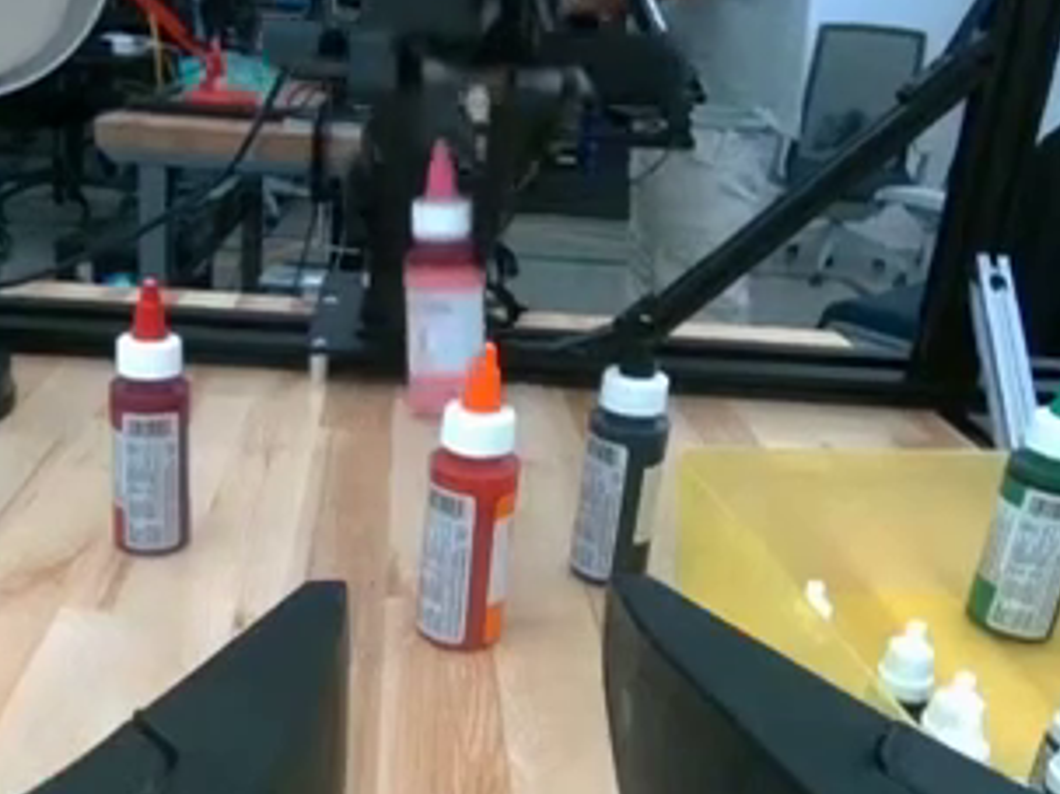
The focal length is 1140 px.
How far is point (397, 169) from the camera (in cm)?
49.6
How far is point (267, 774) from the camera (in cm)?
6.9
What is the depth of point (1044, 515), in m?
0.461
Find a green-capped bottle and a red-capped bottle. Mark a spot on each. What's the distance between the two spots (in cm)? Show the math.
Green-capped bottle: at (1054, 473), depth ≈ 45.7 cm
Red-capped bottle: at (152, 362), depth ≈ 48.0 cm
Difference across the image ≈ 37.3 cm
Depth difference = 48.0 - 45.7 = 2.3 cm
Straight-line distance = sqrt(difference across the image^2 + depth difference^2) = sqrt(37.3^2 + 2.3^2) = 37.4 cm
